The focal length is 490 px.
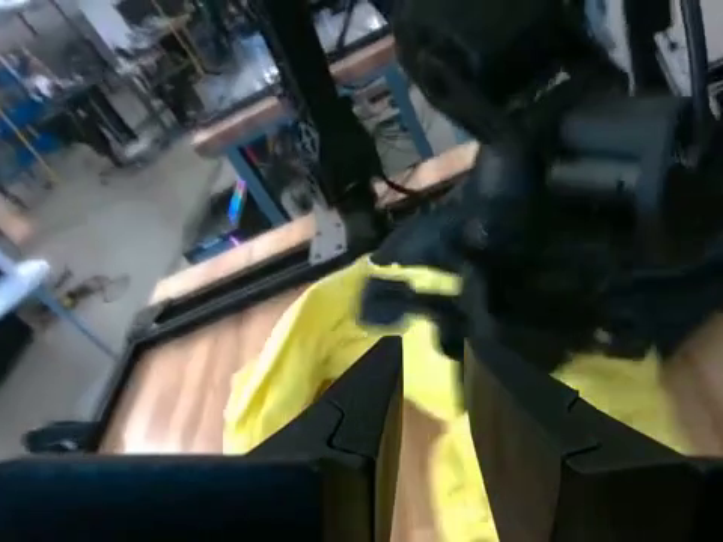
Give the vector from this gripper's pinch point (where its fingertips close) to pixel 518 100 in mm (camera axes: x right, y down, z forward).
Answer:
(59, -103, 124)

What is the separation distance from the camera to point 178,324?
27.21 inches

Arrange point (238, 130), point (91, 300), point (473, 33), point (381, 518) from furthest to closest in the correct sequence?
point (91, 300)
point (238, 130)
point (473, 33)
point (381, 518)

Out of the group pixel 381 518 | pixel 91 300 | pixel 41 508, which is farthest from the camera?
pixel 91 300

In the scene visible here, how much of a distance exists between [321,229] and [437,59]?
0.470 m

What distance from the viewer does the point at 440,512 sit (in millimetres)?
323

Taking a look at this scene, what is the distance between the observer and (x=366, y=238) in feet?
2.003

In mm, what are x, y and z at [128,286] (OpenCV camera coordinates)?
(-1528, 106, 3318)

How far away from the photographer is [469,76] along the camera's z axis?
22.8 centimetres

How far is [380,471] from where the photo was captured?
61 mm

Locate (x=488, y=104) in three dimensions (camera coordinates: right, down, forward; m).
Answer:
(0.062, -0.080, 0.232)

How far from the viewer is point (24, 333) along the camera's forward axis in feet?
10.950

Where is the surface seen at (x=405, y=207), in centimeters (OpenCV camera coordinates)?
(5.9, -8.3, 63.2)

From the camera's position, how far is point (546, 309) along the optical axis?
0.238 metres

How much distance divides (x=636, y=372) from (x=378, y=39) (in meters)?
1.502

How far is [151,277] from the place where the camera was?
327.1 centimetres

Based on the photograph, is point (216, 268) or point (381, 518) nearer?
point (381, 518)

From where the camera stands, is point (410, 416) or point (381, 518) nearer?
point (381, 518)

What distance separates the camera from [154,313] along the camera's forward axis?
2.460ft

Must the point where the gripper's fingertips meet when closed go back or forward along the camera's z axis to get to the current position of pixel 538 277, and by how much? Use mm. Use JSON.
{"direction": "forward", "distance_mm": 132}

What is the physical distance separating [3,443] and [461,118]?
3119 millimetres

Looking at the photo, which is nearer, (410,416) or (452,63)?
(452,63)

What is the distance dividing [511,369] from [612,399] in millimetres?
245

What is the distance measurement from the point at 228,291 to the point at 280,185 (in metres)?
1.182

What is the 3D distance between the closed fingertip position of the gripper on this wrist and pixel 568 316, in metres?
0.154

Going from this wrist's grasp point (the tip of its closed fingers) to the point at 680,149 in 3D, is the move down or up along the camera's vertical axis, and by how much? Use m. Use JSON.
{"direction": "up", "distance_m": 0.069}

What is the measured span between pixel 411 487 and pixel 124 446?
0.371 m
